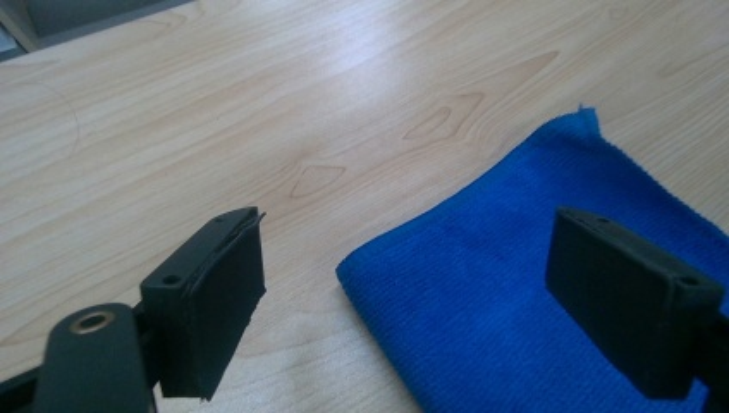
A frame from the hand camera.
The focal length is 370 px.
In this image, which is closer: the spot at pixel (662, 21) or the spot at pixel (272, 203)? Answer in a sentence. The spot at pixel (272, 203) is closest.
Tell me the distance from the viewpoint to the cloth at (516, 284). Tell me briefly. 6 inches.
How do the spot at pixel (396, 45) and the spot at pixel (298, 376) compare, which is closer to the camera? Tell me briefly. The spot at pixel (298, 376), it seems.
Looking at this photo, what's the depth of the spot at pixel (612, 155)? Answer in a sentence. It's about 7 inches away.
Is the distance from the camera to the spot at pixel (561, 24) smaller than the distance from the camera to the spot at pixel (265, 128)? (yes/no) No.
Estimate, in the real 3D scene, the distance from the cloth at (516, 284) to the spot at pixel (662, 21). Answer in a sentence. I'd say 10 inches.
